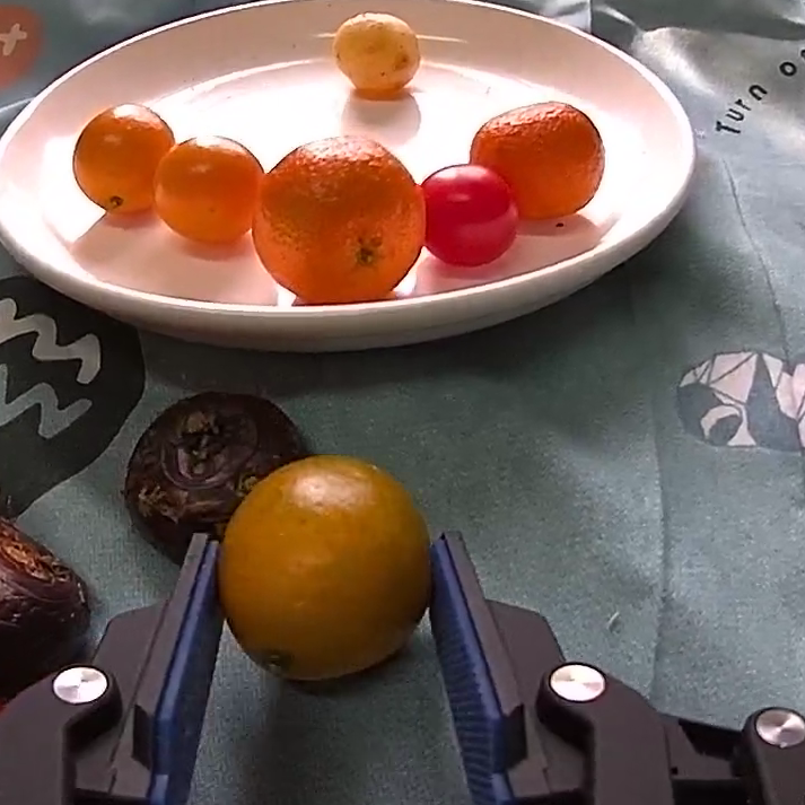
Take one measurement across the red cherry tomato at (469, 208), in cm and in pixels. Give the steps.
Actual size ≈ 2.9 cm
Edge pixels: (467, 165), (474, 267)
Apparent size = sqrt((474 - 467)^2 + (267 - 165)^2) = 102 px
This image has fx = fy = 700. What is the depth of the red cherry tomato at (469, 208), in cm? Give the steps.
Distance from the camera = focal length * actual size / apparent size = 700 * 2.9 / 102 = 19.9 cm
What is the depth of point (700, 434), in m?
0.157
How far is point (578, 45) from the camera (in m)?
0.269
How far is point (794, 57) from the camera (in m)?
0.271
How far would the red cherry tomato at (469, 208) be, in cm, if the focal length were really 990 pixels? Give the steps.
Distance from the camera = focal length * actual size / apparent size = 990 * 2.9 / 102 = 28.1 cm
